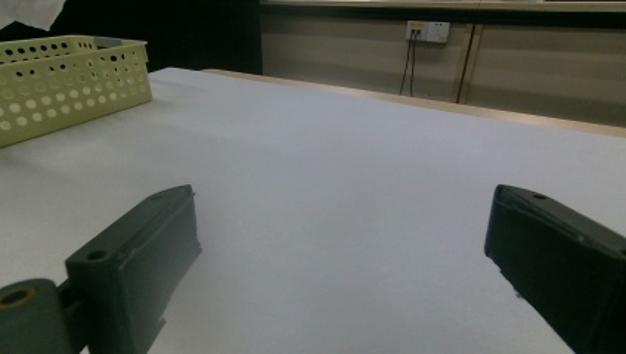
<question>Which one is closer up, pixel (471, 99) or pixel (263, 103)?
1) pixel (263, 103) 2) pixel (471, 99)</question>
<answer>1)</answer>
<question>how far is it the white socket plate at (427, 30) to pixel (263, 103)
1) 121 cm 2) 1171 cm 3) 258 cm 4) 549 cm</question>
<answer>1)</answer>
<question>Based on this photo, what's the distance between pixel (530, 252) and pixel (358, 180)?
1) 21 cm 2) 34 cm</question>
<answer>1)</answer>
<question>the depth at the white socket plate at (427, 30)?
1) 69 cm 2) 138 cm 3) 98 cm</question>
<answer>2)</answer>
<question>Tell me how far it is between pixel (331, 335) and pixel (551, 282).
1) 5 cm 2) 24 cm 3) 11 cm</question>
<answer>3)</answer>
